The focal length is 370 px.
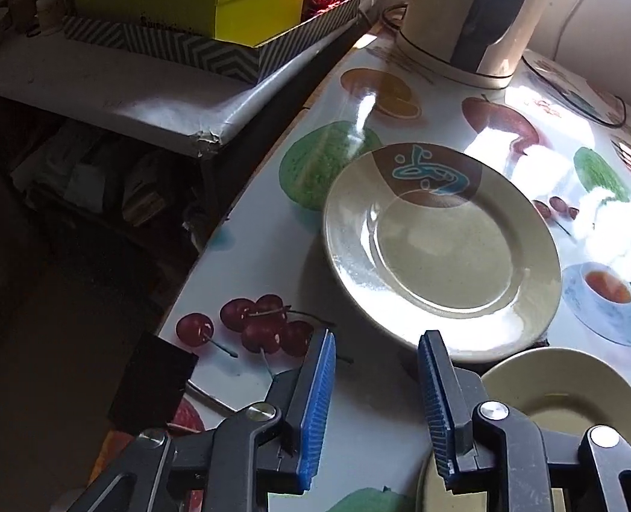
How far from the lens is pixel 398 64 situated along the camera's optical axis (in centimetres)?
33.1

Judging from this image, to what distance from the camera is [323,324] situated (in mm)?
181

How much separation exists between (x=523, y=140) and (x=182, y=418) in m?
0.337

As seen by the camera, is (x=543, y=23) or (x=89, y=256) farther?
(x=89, y=256)

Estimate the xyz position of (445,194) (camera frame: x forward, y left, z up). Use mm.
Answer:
(224, -82, 40)

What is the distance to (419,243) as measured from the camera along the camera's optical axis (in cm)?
20.2

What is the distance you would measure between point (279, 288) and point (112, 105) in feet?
0.740

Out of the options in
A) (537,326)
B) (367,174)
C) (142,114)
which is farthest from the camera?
(142,114)

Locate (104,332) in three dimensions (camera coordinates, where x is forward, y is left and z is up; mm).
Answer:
(778, 515, -183)

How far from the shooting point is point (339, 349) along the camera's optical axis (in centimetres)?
17.5

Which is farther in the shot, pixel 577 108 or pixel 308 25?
pixel 577 108

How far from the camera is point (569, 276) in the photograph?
21.0 cm

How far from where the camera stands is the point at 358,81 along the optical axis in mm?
299

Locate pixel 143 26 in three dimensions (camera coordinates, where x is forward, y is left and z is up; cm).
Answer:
(28.9, 18.2, 22.3)

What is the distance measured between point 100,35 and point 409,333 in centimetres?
42.8

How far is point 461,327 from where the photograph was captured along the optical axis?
0.172 metres

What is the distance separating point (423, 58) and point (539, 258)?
25.0 cm

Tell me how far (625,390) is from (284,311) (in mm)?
197

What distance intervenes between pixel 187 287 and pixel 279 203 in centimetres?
7.3

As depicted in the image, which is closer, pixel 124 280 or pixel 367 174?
pixel 367 174

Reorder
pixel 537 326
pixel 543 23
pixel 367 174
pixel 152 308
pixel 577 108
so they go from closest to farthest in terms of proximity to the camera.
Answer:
pixel 537 326
pixel 367 174
pixel 577 108
pixel 543 23
pixel 152 308

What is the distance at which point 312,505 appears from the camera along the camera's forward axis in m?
0.135

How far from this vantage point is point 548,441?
6.0 centimetres
